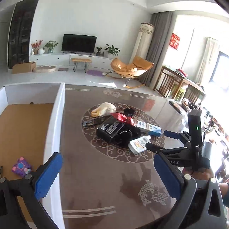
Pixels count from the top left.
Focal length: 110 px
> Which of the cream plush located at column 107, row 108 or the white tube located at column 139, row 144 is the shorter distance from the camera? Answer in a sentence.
The cream plush located at column 107, row 108 and the white tube located at column 139, row 144 differ in depth, and the closer of them is the white tube.
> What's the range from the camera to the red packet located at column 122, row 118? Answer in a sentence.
The photo places the red packet located at column 122, row 118 at a depth of 14.6 inches.
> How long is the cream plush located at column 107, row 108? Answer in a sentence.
Lengthwise, the cream plush located at column 107, row 108 comes in at around 3.8 inches.
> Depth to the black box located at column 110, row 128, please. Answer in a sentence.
Measured from the camera, the black box located at column 110, row 128 is 13.7 inches away.
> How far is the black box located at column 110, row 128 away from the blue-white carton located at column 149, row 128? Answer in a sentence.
From the black box located at column 110, row 128 to the blue-white carton located at column 149, row 128 it is 6.7 inches.
